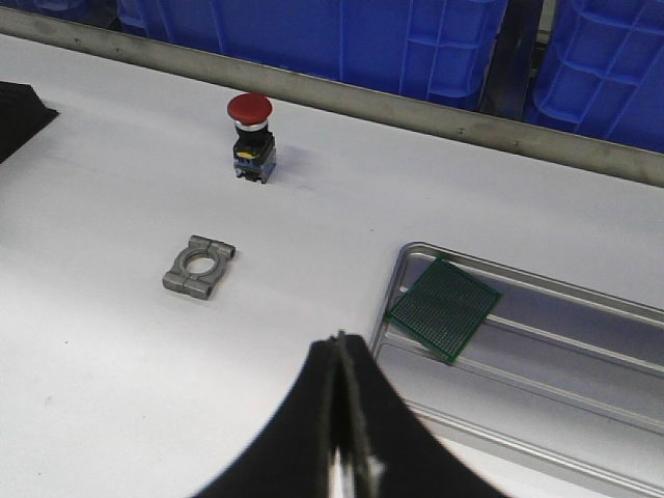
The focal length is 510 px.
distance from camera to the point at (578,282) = 40.6 centimeters
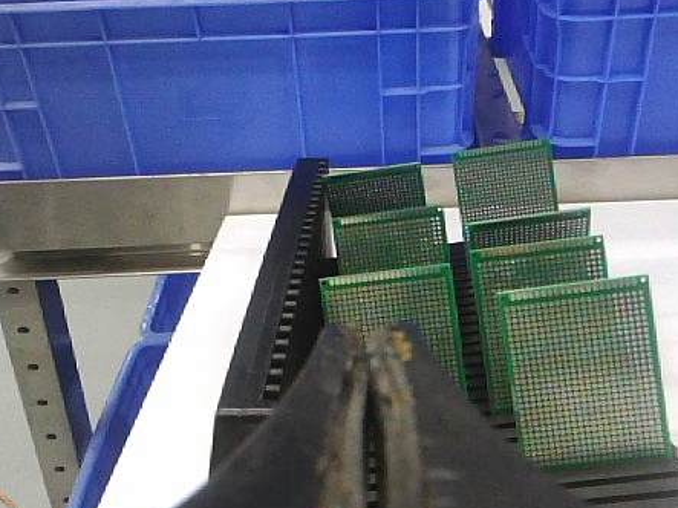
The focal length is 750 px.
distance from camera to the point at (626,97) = 54.6 centimeters
